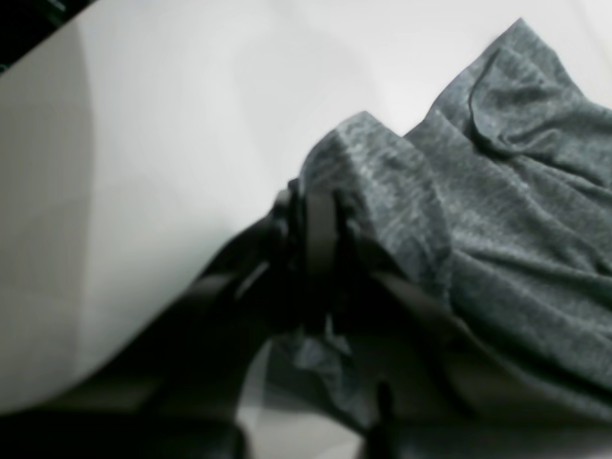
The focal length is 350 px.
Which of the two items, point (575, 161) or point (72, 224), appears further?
point (575, 161)

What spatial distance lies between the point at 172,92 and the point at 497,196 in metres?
0.234

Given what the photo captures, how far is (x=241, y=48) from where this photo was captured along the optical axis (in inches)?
9.57

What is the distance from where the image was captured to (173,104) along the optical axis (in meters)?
0.224

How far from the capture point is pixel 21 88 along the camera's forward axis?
0.209m

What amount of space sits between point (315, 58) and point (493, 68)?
14.4 cm

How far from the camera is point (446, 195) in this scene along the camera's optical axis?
9.61 inches

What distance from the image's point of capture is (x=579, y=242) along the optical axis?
0.251 meters

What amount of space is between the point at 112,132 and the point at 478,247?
0.808 ft

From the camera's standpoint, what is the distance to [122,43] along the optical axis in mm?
228

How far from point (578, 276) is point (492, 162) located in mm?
98

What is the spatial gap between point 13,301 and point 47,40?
16.3cm

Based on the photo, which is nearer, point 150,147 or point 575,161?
point 150,147

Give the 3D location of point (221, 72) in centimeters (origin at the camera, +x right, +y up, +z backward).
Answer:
(-5.7, 10.5, -23.6)

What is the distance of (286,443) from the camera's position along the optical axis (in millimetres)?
186

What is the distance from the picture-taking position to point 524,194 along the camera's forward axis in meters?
0.248

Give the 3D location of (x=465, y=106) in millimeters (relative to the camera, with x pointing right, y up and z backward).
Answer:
(121, 93, -265)

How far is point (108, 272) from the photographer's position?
0.631 feet

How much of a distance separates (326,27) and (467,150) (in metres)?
0.138

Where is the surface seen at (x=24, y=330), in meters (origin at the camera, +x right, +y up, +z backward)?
(-0.146, -0.052, -0.178)
